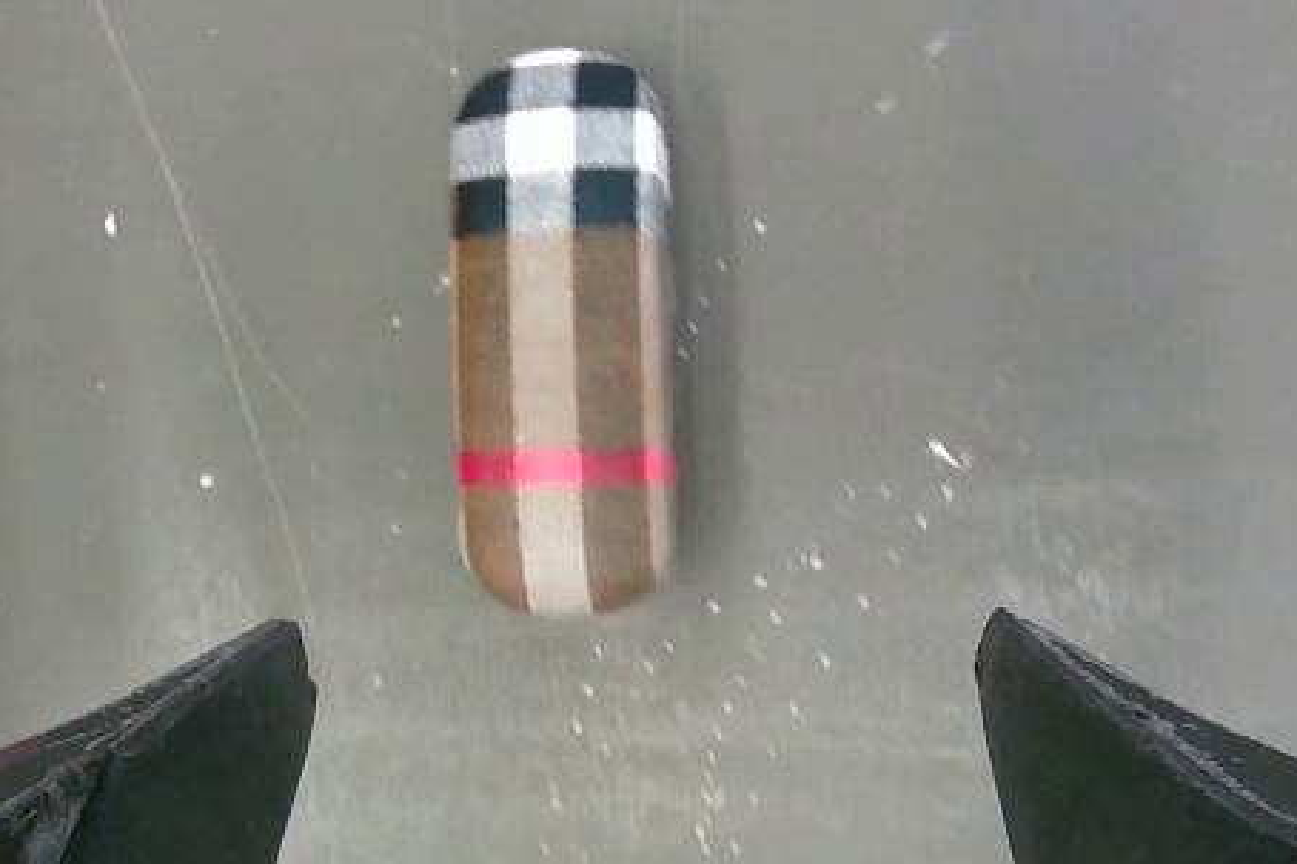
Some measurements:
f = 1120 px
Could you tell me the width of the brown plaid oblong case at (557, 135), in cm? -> About 6.0 centimetres
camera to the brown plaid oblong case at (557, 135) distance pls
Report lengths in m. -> About 0.306 metres
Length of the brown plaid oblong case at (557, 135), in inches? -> About 6.2 inches
